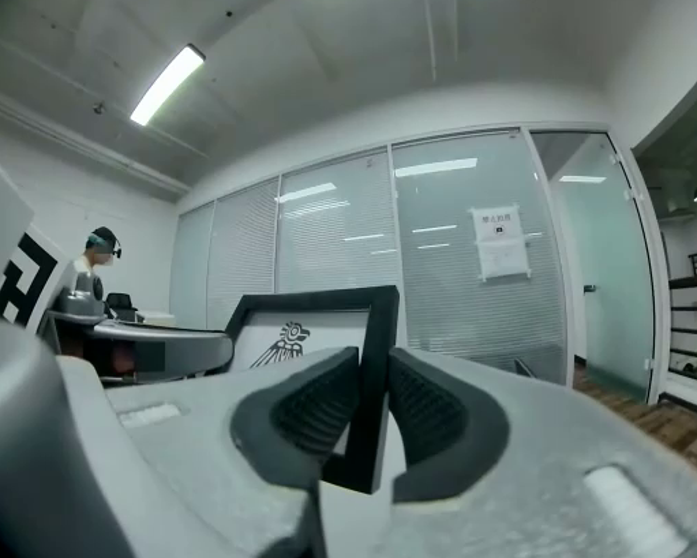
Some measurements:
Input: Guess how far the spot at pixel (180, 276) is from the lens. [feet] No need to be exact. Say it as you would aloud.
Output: eight feet
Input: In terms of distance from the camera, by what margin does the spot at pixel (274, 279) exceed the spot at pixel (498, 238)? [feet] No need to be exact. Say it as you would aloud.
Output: two feet
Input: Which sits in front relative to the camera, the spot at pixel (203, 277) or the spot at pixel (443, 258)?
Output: the spot at pixel (443, 258)
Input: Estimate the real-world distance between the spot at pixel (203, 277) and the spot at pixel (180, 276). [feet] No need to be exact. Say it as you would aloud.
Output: two feet
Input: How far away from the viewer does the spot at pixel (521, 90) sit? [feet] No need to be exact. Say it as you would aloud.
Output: three feet
